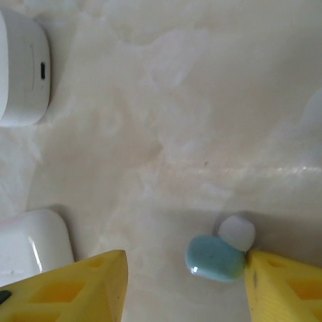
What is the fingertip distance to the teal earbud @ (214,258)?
It's 1.3 centimetres.
